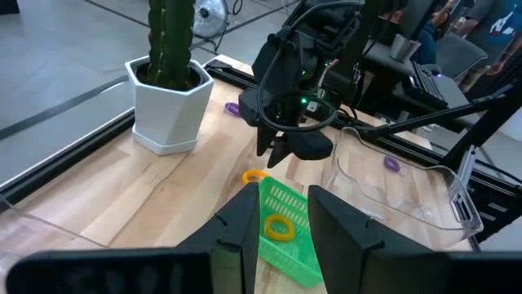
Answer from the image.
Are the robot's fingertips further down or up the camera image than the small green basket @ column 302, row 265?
Up.
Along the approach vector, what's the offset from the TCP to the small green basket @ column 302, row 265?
18.0 centimeters.
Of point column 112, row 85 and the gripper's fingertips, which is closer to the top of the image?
Point column 112, row 85.
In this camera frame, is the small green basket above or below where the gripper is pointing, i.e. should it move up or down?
Down.
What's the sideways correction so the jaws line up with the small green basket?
Right by 4.1 centimeters.
